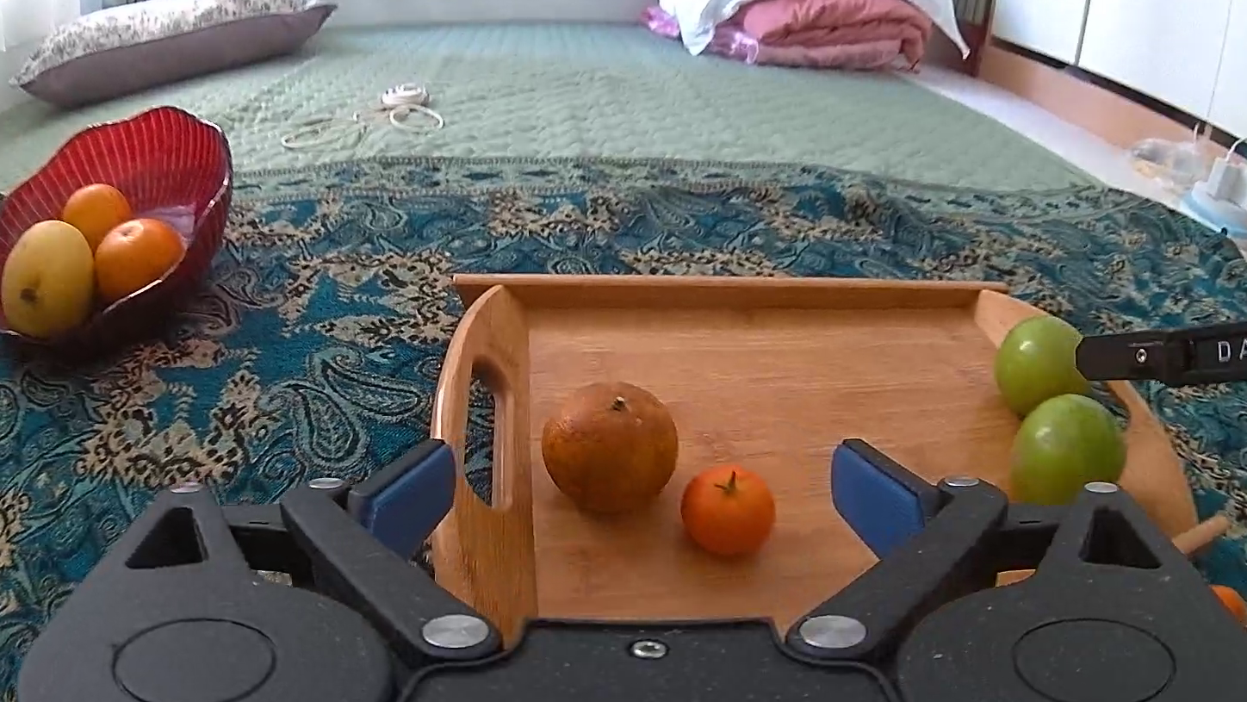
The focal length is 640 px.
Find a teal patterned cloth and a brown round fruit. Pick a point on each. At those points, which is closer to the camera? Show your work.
Teal patterned cloth: pixel (304, 363), depth ≈ 30.4 cm
Brown round fruit: pixel (610, 448), depth ≈ 22.8 cm
Comparison: 22.8 < 30.4
Closer: brown round fruit
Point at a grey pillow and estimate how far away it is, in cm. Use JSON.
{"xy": [132, 47], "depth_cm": 83.5}
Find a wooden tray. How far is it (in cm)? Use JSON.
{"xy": [768, 370], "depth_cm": 34.1}
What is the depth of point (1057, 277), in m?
0.502
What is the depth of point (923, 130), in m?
0.928
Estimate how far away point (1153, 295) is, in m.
0.484
